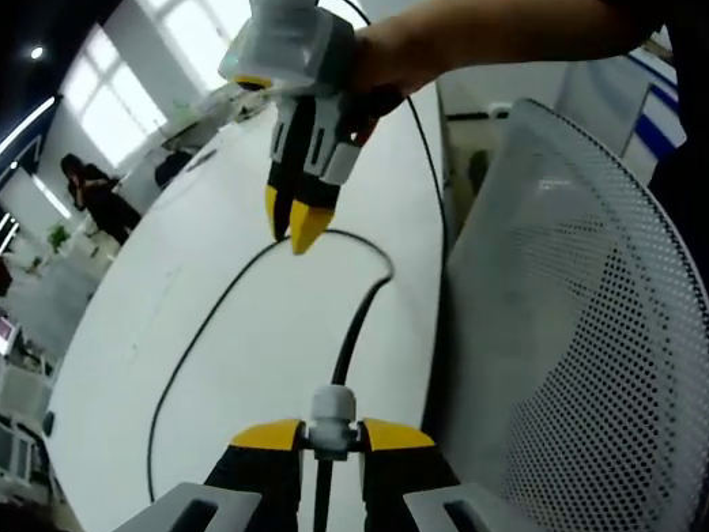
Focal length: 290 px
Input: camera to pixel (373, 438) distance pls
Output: 8.6 cm
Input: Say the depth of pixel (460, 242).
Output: 31.7 cm
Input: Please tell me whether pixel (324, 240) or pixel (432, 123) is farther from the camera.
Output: Pixel (432, 123)
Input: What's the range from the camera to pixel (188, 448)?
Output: 29.6 cm
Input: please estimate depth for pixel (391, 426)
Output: 9.5 cm
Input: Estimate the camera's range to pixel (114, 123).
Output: 215.1 cm
